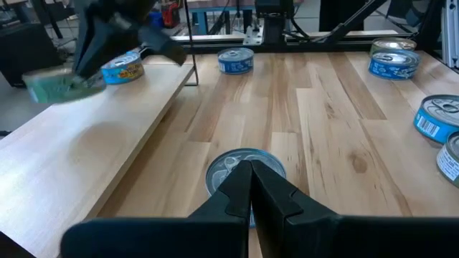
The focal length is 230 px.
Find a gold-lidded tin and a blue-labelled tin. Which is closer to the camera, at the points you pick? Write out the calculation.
Gold-lidded tin: pixel (448, 154), depth ≈ 25.6 cm
Blue-labelled tin: pixel (234, 57), depth ≈ 52.6 cm
Comparison: 25.6 < 52.6
Answer: gold-lidded tin
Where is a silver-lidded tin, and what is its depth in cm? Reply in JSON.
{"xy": [222, 165], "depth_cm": 25.9}
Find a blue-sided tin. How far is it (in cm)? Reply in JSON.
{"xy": [435, 122], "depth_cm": 29.9}
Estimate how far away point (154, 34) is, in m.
0.227
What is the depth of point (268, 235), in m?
0.074
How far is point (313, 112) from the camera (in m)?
0.385
